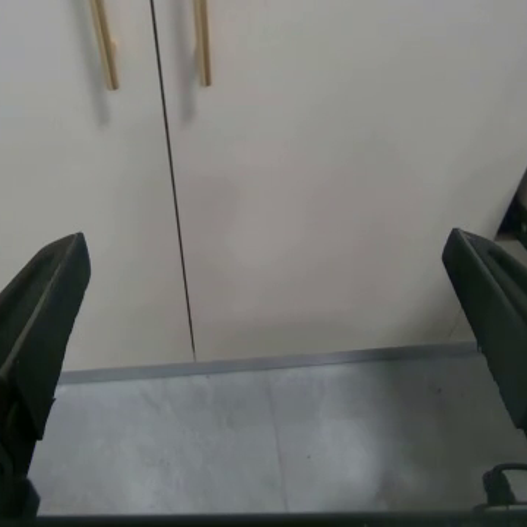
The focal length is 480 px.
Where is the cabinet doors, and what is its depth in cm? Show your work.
Location: (354, 161)
Edge pixels: (176, 180), (518, 180)
Apparent span = 518 - 176 = 342 px
Real span ≈ 40.1 cm
Depth = focal length × real span / apparent span = 480 × 40.1 / 342 = 56.3 cm
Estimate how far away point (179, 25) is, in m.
0.404
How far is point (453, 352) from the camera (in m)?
0.878
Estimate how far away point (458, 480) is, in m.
0.715
